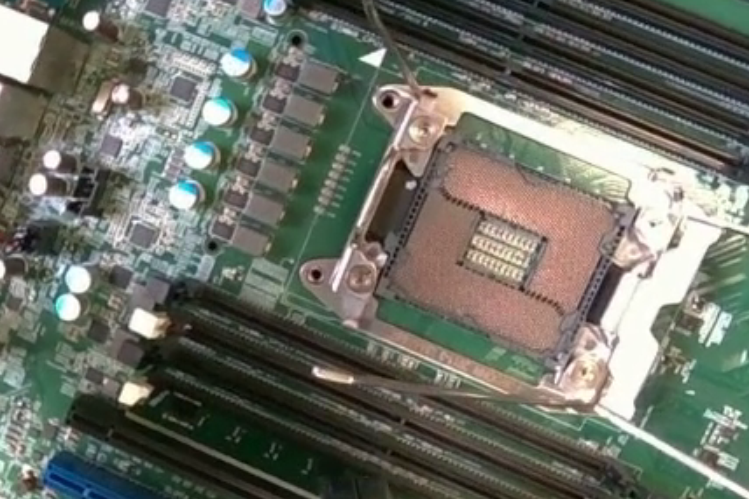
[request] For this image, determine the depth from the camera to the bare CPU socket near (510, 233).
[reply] approx. 202 mm
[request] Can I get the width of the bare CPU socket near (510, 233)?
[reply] approx. 59 mm
